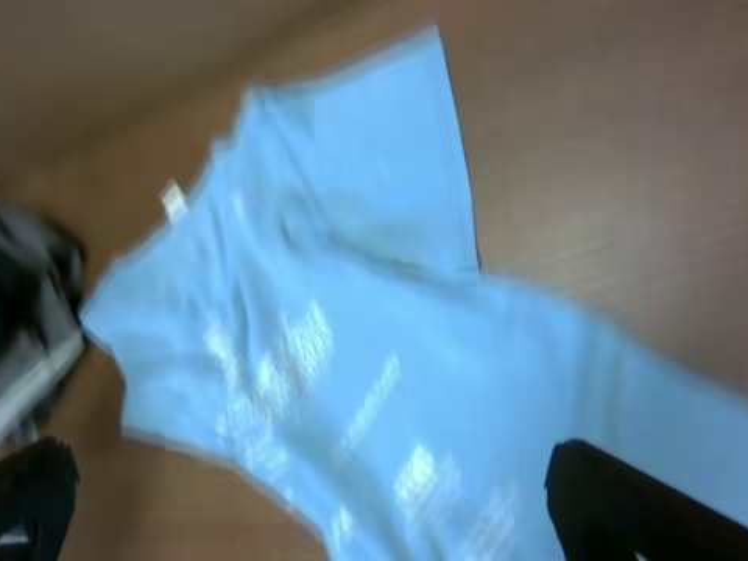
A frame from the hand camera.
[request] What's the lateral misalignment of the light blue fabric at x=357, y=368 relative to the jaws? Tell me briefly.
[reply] My estimate is 1.5 inches to the right.
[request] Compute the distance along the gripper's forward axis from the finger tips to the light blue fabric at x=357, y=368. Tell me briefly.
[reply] 11.1 inches more.
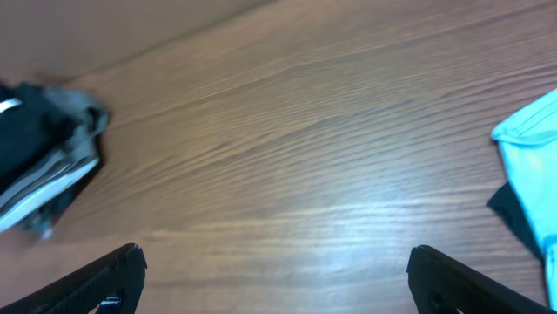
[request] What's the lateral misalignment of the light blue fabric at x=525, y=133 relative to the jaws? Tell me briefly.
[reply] My estimate is 10.3 inches to the right.
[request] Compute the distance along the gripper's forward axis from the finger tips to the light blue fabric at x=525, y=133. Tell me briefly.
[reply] 8.1 inches more.
